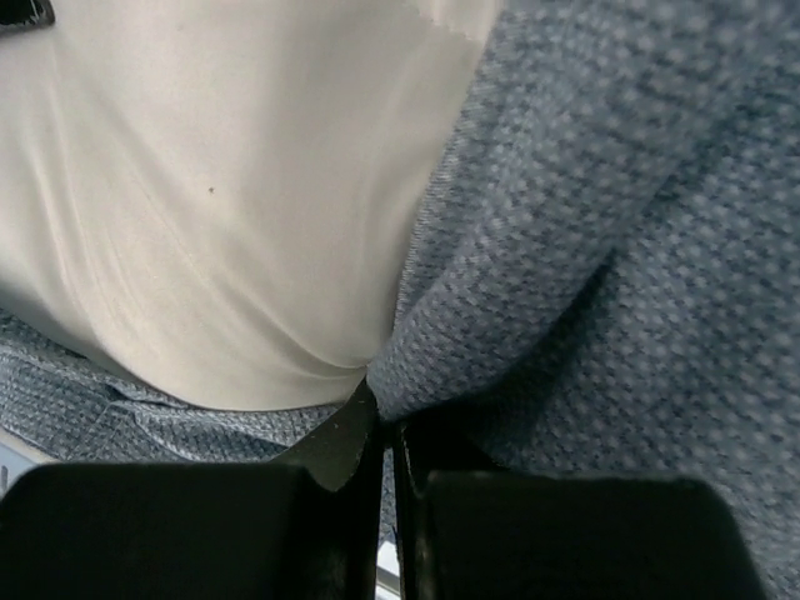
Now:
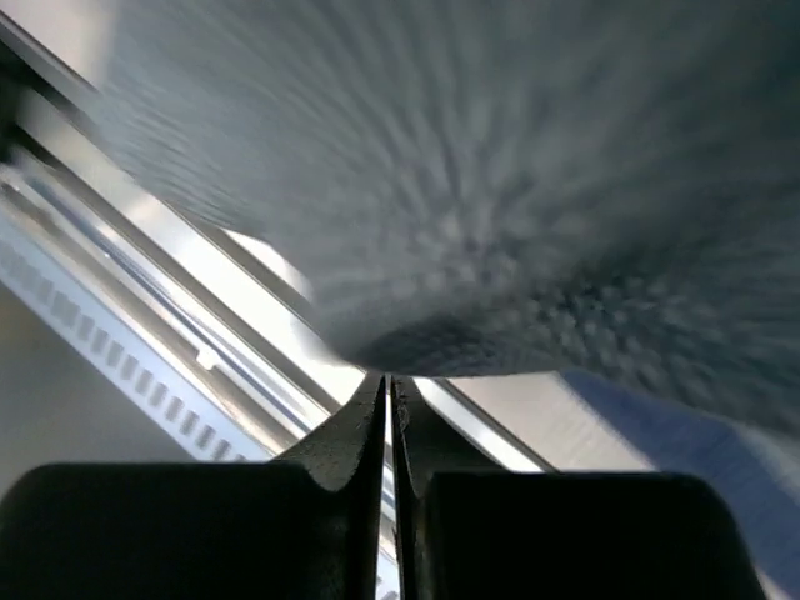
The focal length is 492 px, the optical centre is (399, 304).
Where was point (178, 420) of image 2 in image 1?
hidden
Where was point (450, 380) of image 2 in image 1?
hidden
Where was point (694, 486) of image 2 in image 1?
on the gripper
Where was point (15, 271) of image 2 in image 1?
out of view
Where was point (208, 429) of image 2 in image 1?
hidden
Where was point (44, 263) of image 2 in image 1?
out of view
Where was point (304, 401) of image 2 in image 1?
hidden
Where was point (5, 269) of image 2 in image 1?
out of view
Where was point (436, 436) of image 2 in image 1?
on the gripper
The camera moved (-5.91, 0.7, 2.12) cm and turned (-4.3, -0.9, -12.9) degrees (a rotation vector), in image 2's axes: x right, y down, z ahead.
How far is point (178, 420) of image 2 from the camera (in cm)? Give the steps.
Match in image 1: hidden, so can't triangulate
Estimated depth ≈ 25.0 cm
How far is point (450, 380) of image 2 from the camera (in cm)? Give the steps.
Match in image 1: hidden, so can't triangulate
Estimated depth ≈ 19.3 cm
